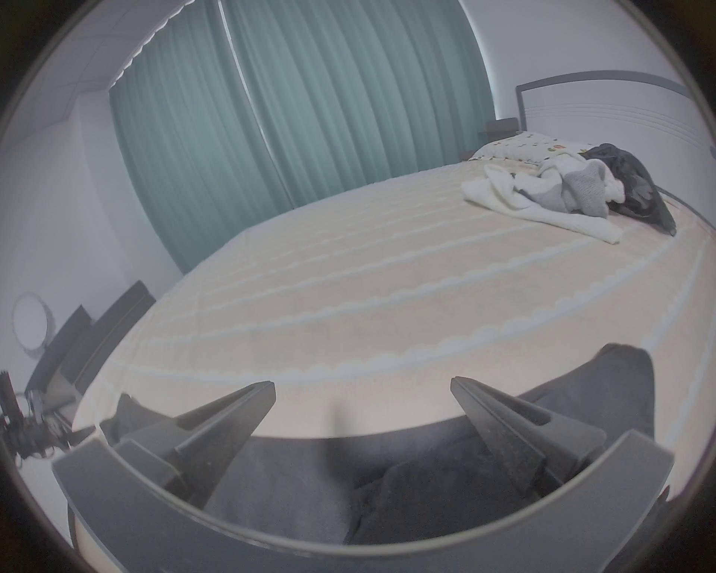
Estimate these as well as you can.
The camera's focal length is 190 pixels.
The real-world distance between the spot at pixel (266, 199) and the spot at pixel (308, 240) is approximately 1212 mm.
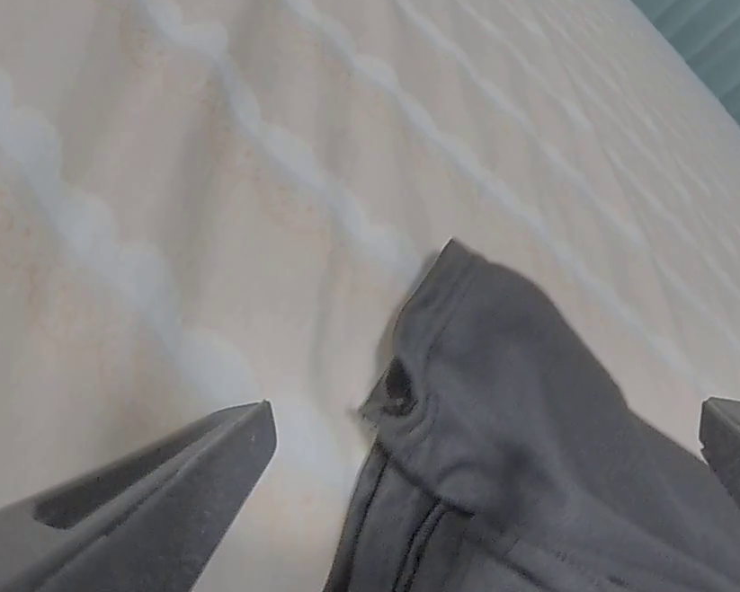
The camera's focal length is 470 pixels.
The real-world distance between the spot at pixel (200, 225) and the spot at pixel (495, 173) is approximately 153 mm.
